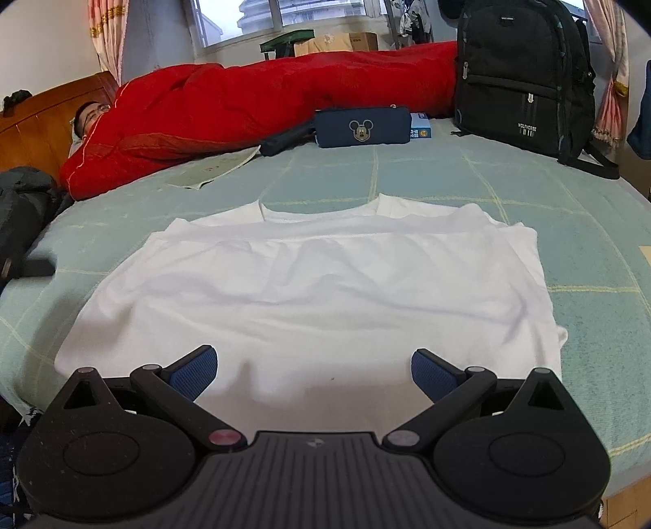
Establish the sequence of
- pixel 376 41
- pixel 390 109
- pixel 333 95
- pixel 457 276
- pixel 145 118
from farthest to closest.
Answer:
pixel 376 41 > pixel 145 118 > pixel 333 95 > pixel 390 109 > pixel 457 276

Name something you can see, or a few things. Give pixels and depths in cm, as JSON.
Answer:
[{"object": "T-shirt", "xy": [317, 285], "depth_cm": 23.1}, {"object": "navy pouch", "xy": [362, 127], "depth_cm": 55.6}, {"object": "red quilt", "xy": [244, 106], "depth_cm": 69.2}, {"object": "black backpack", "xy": [525, 77], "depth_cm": 41.1}, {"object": "pale green checked bed sheet", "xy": [407, 171], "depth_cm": 41.6}]

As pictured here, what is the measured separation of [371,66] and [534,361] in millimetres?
780

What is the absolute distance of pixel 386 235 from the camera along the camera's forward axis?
26.2cm

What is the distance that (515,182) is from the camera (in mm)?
356

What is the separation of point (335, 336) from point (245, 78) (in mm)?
823

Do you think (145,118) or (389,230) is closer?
(389,230)

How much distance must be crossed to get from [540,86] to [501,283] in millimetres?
553

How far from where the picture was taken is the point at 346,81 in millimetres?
636

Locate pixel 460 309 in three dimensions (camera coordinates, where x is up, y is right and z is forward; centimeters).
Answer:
(-2.0, 9.8, 18.8)

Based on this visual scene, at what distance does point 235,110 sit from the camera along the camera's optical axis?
0.697 m

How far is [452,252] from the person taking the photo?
0.757ft

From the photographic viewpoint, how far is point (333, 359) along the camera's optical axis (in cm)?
18.5

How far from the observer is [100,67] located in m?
1.080

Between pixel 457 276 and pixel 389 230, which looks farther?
pixel 389 230

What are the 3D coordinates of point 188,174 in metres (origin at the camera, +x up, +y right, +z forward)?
(0.246, -0.297, 0.636)

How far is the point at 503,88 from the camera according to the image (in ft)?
1.516

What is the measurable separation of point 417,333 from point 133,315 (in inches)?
9.40
